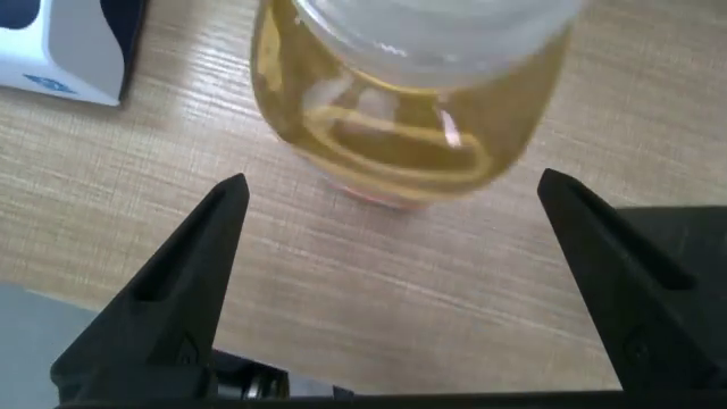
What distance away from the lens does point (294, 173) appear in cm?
20.5

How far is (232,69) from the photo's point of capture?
207 millimetres

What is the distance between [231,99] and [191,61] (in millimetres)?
31

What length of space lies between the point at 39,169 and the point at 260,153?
12.5cm

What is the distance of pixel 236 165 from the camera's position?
0.205m

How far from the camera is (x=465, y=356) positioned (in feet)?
0.663

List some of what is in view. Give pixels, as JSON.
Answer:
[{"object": "bottle", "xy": [404, 97]}]

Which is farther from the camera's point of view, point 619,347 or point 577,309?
point 577,309

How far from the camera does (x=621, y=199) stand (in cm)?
20.4

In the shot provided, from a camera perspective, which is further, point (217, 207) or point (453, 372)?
point (453, 372)

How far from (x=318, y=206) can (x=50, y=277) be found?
15.4cm

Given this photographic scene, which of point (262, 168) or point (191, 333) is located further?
point (262, 168)

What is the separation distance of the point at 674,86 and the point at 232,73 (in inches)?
9.64

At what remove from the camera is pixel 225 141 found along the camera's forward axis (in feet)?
0.675

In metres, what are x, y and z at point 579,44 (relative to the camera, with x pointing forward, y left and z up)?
(0.205, -0.121, 0.089)

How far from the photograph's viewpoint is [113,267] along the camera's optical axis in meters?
0.205

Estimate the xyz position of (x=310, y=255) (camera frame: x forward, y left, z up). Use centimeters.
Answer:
(20.4, 2.8, -2.8)

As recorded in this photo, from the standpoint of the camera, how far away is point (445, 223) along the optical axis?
0.203m
